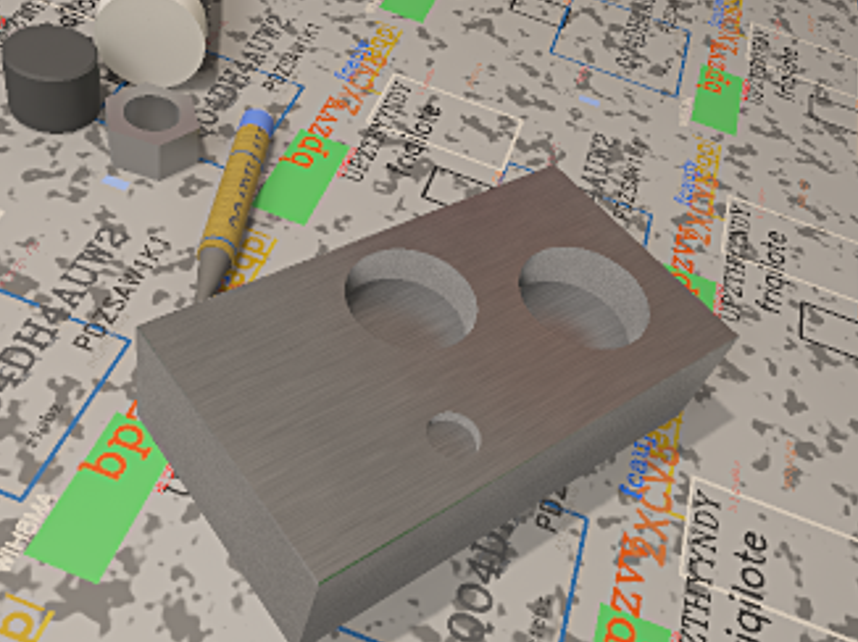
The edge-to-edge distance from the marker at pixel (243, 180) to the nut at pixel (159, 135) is 12 millimeters.
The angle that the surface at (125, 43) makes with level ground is 90 degrees.
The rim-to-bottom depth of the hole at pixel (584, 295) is 16 millimeters.
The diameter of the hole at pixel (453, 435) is 15 millimeters.
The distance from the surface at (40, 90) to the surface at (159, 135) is 45 millimeters.
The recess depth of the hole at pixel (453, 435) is 4 millimeters.
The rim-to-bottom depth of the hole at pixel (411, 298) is 13 millimeters.
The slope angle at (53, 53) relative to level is 0 degrees.
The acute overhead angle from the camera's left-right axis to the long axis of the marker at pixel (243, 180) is 86 degrees.
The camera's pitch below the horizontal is 47 degrees.
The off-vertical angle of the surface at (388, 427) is 90 degrees.
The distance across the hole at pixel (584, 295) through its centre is 42 millimeters.
